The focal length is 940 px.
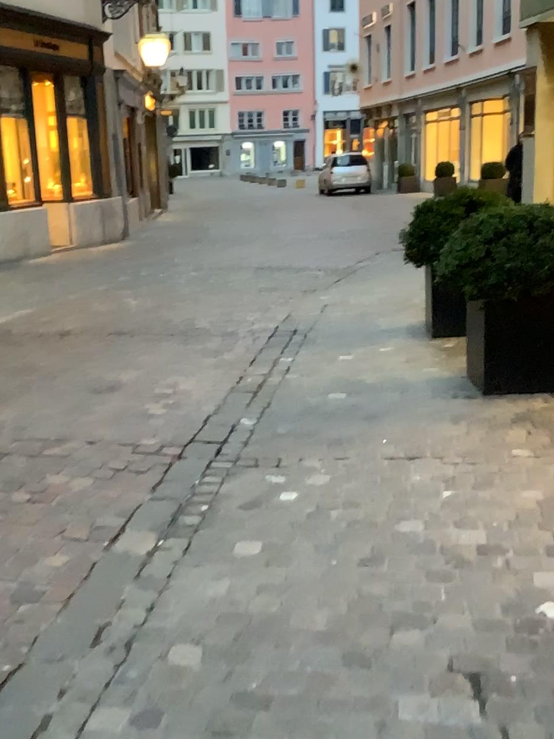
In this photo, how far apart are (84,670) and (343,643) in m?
0.69

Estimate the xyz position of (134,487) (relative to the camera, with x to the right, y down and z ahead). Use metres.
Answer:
(-0.58, 0.48, 3.81)

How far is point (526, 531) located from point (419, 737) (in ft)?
4.09

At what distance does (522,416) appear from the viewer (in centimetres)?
461

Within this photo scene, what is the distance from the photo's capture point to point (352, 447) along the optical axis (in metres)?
4.26

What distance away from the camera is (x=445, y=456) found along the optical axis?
13.3ft

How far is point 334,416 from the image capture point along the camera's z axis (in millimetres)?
4765

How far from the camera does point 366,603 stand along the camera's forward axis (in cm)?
277

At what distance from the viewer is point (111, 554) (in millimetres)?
3175

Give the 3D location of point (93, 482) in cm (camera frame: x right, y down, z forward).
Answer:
(-75, 47, 385)

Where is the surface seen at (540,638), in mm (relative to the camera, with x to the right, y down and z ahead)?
(693, 712, 2532)

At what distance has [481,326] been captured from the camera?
504cm

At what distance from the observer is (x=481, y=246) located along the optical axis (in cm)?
501

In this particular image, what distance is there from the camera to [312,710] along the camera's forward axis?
225 cm
